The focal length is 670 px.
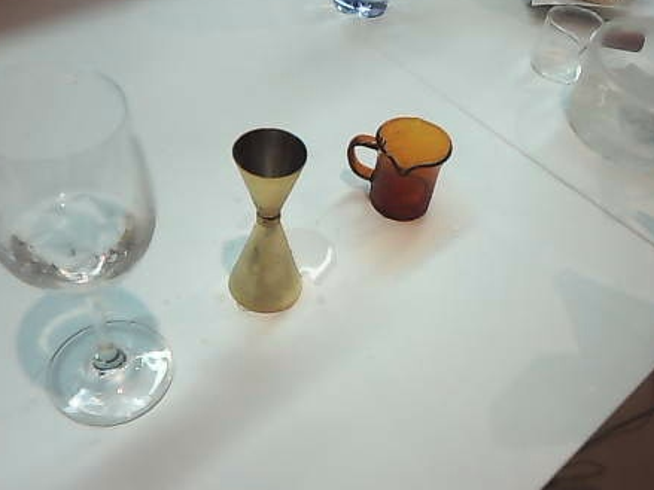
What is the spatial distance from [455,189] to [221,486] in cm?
31.2

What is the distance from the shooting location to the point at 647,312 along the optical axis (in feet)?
1.65

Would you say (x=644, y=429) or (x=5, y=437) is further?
(x=644, y=429)

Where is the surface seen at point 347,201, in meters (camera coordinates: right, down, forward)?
(0.017, -0.035, 0.549)

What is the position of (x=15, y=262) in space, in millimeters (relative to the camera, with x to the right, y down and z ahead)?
(-135, 8, 301)

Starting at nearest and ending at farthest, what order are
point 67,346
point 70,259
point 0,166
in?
point 0,166, point 70,259, point 67,346

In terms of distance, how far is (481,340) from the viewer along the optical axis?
1.543ft

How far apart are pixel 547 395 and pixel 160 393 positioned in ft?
0.83

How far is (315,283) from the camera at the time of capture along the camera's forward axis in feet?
1.61

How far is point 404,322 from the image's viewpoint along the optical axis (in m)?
0.47

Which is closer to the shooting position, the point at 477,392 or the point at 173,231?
the point at 477,392

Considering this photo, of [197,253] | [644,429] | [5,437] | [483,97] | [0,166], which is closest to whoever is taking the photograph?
[0,166]

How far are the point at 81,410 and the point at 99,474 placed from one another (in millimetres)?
42

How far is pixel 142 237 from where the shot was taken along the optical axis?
31.9 cm

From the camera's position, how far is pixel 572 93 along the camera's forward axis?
66.3 cm

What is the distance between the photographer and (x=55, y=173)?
0.28 meters

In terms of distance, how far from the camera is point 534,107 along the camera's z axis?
66.3 cm

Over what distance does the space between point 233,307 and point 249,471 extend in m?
0.12

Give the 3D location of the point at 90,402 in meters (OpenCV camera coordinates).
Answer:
(-0.141, 0.095, 0.409)

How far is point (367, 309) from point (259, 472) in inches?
5.52

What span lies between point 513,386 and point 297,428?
149 millimetres

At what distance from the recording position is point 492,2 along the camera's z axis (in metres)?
0.79

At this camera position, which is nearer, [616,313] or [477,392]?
[477,392]
